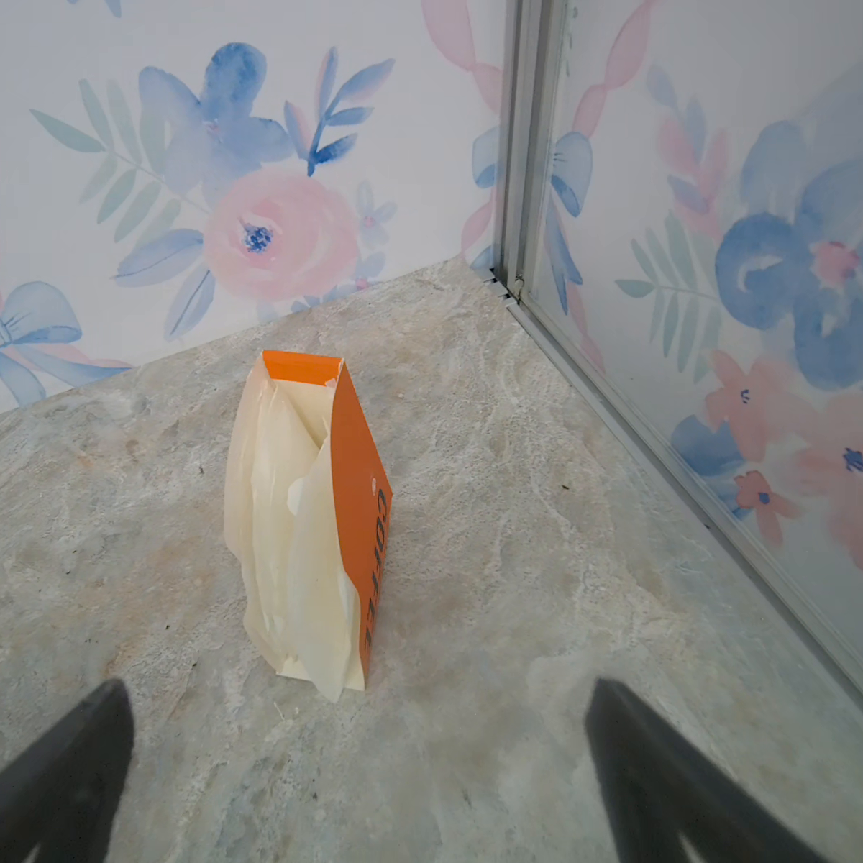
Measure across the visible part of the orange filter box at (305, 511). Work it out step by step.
Physical size ≈ 17.8 cm
Endpoints: (288, 675), (323, 356)
Apparent size = √((323 - 288)² + (675 - 356)²) = 321 px
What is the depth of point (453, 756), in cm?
25.5
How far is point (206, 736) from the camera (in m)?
0.280
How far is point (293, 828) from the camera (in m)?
0.247
